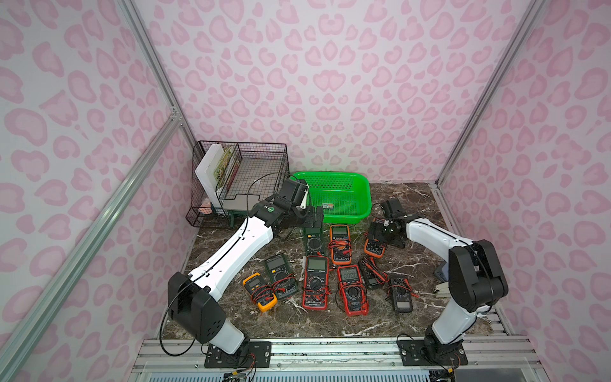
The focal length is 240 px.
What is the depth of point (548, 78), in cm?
70.3
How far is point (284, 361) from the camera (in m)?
0.741
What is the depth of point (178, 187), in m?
0.998
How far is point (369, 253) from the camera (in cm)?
95.8
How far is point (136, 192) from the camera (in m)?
0.708
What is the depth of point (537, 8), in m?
0.697
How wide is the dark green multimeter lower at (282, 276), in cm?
9.2
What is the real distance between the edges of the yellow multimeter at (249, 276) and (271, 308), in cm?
14.6
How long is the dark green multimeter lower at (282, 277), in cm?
14.5
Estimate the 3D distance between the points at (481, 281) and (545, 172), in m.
0.490
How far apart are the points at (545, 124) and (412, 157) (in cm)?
49.2
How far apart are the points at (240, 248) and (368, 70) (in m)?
0.773
